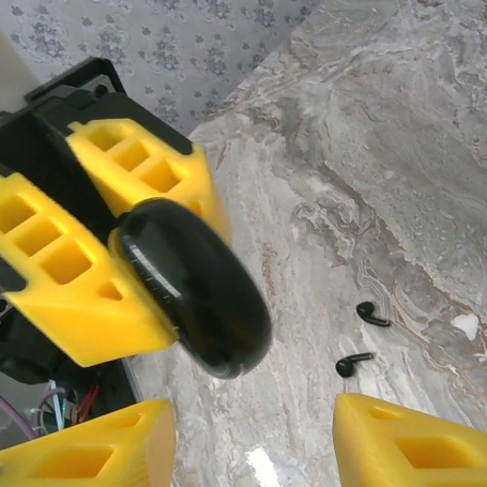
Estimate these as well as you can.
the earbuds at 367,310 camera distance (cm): 37
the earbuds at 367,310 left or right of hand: right
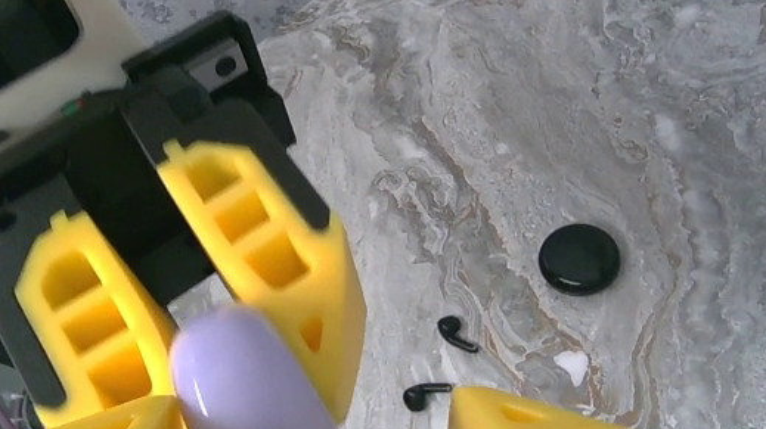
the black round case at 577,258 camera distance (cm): 37
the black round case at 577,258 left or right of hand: right
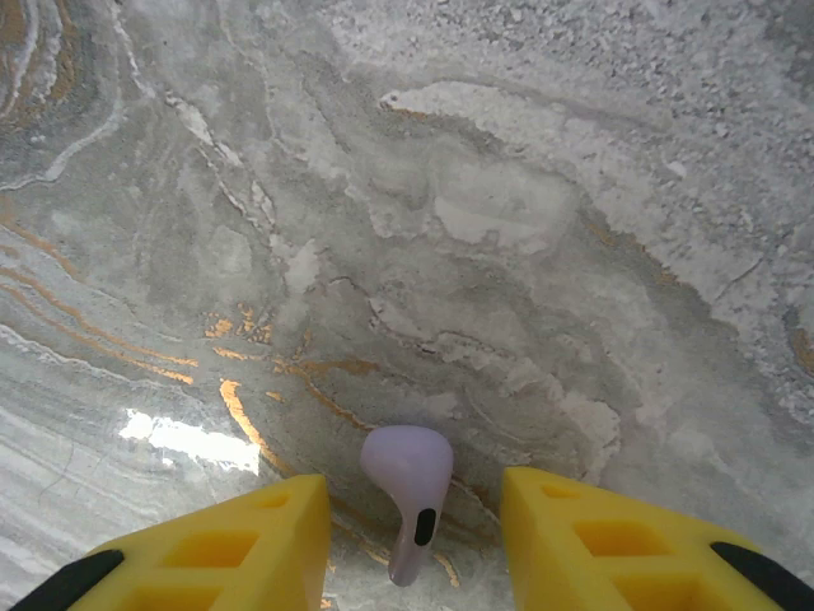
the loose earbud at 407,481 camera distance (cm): 8
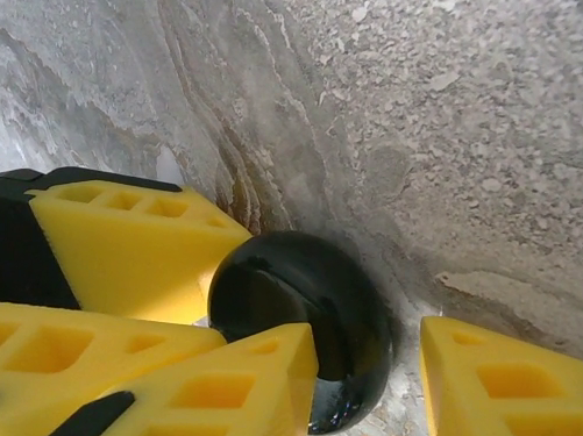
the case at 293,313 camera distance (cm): 10
